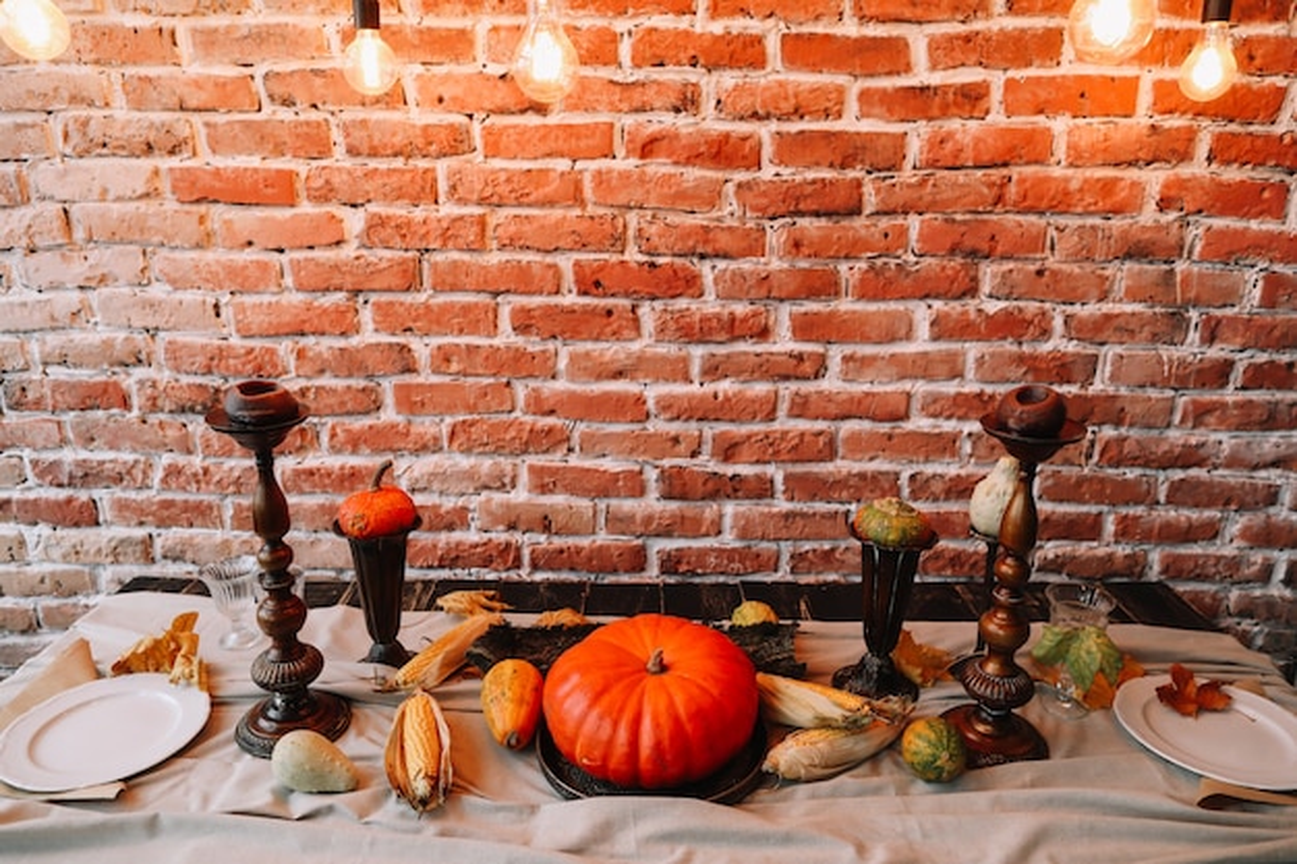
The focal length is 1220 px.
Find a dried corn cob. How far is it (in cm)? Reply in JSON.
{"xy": [821, 705], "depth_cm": 163.3}
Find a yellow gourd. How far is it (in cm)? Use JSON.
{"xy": [512, 701], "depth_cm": 166.4}
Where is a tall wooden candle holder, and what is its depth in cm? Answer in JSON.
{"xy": [274, 556], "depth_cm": 163.3}
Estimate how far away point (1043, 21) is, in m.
1.952
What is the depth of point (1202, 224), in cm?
203.8
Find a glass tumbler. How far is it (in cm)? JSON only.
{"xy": [235, 597], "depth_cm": 190.6}
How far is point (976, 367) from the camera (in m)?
2.120
